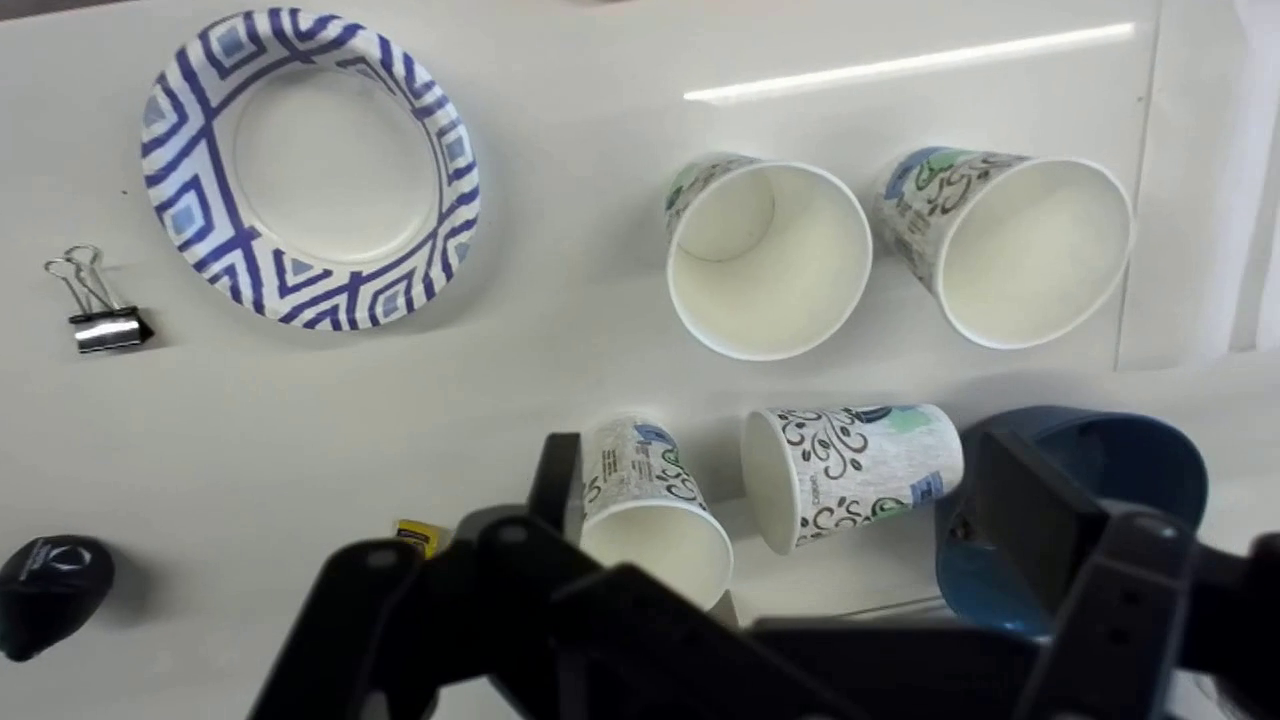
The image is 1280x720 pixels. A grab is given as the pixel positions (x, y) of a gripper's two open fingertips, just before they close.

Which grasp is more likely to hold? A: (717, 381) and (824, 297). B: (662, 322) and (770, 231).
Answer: B

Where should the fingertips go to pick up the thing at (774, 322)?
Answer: [[738, 196], [799, 359]]

